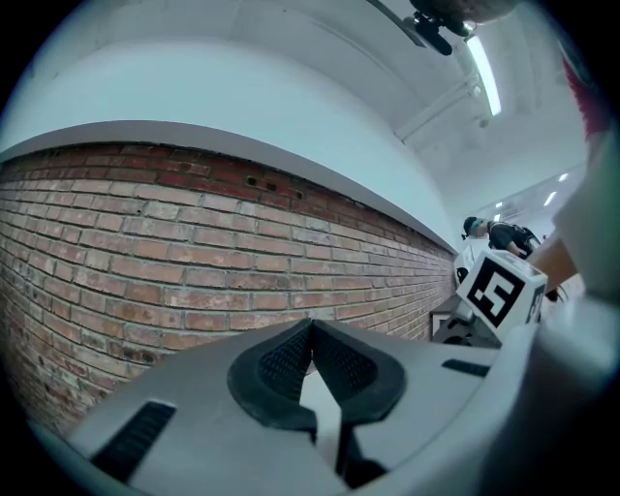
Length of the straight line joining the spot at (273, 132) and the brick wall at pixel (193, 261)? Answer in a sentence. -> The Euclidean distance from the spot at (273, 132) to the brick wall at pixel (193, 261) measures 49.6 centimetres.
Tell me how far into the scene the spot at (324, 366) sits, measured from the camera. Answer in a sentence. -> The distance from the camera to the spot at (324, 366) is 8.3 centimetres.
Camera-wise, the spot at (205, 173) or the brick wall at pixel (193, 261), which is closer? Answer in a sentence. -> Looking at the spot at (205, 173) and the brick wall at pixel (193, 261), the camera sits closer to the brick wall at pixel (193, 261).
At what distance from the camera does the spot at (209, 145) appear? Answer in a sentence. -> The depth of the spot at (209, 145) is 37.6 centimetres.
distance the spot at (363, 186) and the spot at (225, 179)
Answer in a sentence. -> The 3D distance between the spot at (363, 186) and the spot at (225, 179) comes to 56.8 centimetres.
